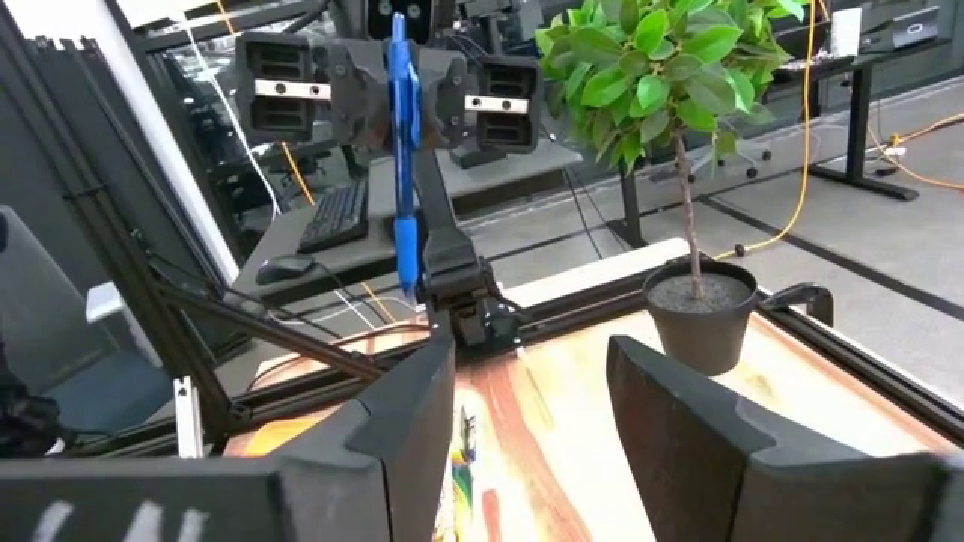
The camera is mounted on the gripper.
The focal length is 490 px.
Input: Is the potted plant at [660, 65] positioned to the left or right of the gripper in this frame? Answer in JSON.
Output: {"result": "right"}
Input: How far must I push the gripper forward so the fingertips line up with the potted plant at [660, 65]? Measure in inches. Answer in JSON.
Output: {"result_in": 12.3}
